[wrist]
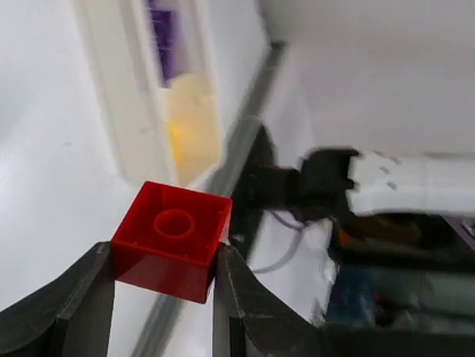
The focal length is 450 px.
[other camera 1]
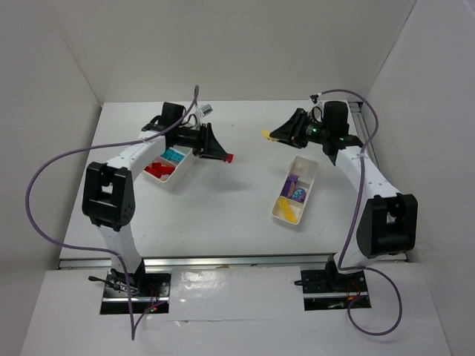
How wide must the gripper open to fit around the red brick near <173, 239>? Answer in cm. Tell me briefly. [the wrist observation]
About 3.1cm.
